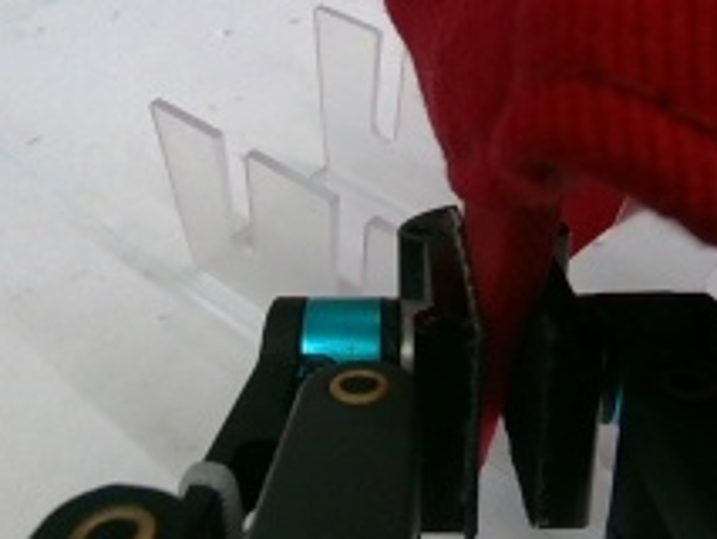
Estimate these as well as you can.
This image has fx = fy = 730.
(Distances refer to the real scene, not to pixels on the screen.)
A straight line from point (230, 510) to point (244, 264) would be 15 cm long.
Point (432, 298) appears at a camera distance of 9 cm.
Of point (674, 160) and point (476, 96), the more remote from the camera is point (476, 96).
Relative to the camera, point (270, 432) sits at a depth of 8 cm.
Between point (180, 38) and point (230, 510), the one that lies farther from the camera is point (180, 38).
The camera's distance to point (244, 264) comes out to 22 cm.
